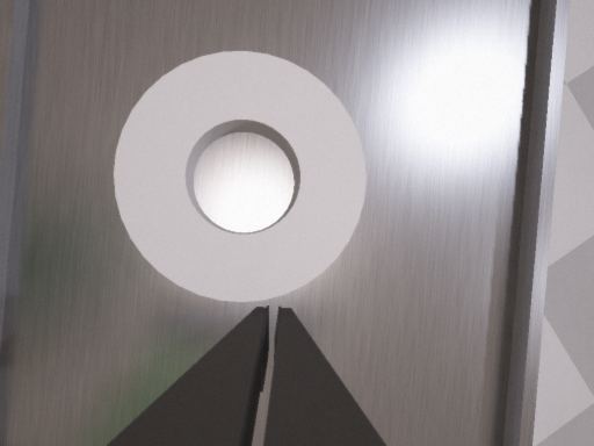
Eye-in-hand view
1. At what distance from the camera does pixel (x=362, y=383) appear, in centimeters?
15.1
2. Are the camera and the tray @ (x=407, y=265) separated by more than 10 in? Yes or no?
no
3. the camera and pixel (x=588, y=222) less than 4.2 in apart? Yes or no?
no
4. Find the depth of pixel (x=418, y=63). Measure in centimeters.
15.1
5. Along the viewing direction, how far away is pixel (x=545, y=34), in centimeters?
15.2
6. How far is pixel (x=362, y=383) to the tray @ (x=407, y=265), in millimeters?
42
